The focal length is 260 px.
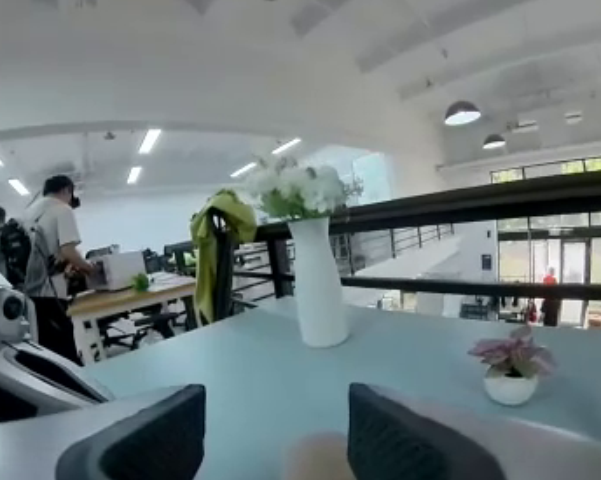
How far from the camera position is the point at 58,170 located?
14.532 ft

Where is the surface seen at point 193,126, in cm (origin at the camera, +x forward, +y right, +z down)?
(249.4, -108.9, -118.7)

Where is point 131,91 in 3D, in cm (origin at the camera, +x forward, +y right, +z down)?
(202.7, -154.5, -142.0)

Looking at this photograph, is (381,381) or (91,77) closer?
(381,381)

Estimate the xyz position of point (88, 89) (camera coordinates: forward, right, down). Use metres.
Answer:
(1.750, -1.833, -1.365)

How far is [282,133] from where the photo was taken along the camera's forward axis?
10.862 ft

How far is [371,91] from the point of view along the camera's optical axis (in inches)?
178.76

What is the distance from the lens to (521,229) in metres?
5.317

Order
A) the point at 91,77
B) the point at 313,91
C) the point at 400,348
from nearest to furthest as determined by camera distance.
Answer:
the point at 400,348, the point at 91,77, the point at 313,91

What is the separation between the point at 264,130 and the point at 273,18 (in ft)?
4.902

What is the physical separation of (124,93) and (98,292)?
180.6cm

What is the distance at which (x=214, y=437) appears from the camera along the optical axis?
256 millimetres

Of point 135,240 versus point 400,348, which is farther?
point 135,240

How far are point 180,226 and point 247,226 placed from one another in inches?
208.99

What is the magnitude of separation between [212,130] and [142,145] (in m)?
2.241

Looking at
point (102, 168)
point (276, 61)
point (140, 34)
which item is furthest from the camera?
point (102, 168)

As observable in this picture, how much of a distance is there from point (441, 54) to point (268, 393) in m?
5.354

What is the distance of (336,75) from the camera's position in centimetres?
392.8

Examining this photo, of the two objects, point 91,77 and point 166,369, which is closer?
point 166,369

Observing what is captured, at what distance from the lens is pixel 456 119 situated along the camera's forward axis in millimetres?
3392

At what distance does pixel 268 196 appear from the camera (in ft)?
1.469

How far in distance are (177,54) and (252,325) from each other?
2.982 m

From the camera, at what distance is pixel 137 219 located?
17.805ft
